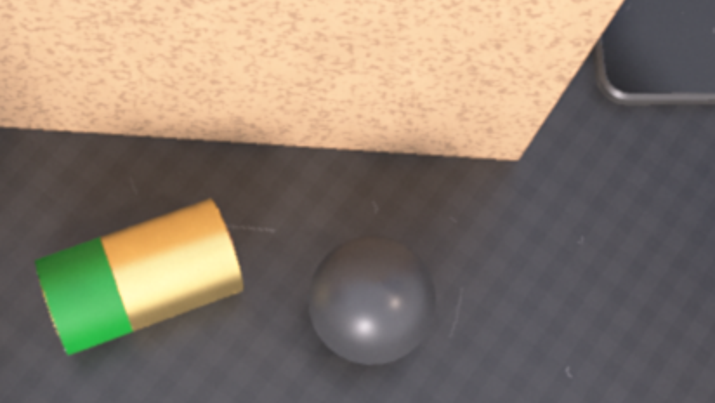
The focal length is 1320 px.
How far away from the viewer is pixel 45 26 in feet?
1.272

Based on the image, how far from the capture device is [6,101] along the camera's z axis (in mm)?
448

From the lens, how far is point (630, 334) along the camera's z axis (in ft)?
1.547

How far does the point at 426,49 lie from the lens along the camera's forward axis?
15.46 inches

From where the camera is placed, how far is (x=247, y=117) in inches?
17.87

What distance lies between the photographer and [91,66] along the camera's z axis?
0.416 m

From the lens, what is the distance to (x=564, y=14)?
0.366m

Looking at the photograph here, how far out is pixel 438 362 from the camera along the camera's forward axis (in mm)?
462
